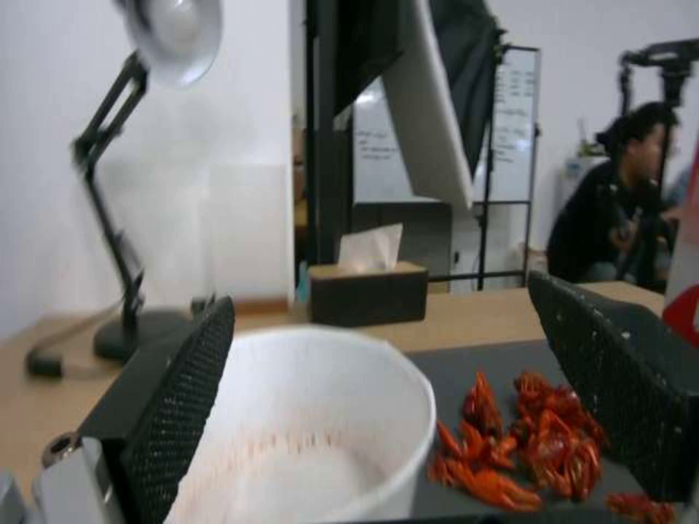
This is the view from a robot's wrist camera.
Which one's further back, the point at (562, 153) or the point at (263, 159)? the point at (562, 153)
Say how much deeper the point at (546, 160) sits than the point at (17, 25). Roughly is fine. Say it as you would aloud. one hundred seventy-five centimetres
Give the depth of the point at (129, 178) relative to the camera. Roughly is fine. Say it as you would aloud. seventy-seven centimetres
what is distance of the point at (199, 166) to the camera
Roughly is fine. Say it as you would aloud. seventy-eight centimetres
Tell me the distance between the camera and the point at (21, 112). Roughly is fine. Say it as you would aloud. seventy-three centimetres
If you stretched a string from the point at (21, 112) straight to the point at (129, 178), how long would it be? Roughly is fine. Say it as you would aloud. twenty-two centimetres
